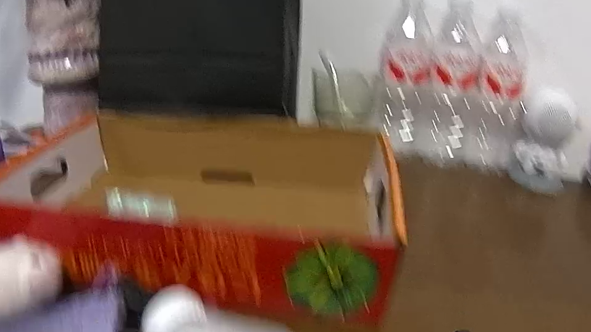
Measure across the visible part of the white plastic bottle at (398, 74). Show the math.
Actual size ≈ 6.1 cm
Endpoints: (381, 74), (430, 74)
Size in pixels = 430 − 381 = 49 px
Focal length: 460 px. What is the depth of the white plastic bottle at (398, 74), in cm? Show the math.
Depth = focal length × actual size ÷ size in pixels = 460 × 6.1 ÷ 49 = 57.3 cm
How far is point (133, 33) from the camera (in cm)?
51.4
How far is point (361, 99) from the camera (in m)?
0.59
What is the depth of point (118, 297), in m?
0.27
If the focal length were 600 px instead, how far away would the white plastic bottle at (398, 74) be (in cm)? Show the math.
Depth = focal length × actual size ÷ size in pixels = 600 × 6.1 ÷ 49 = 74.7 cm
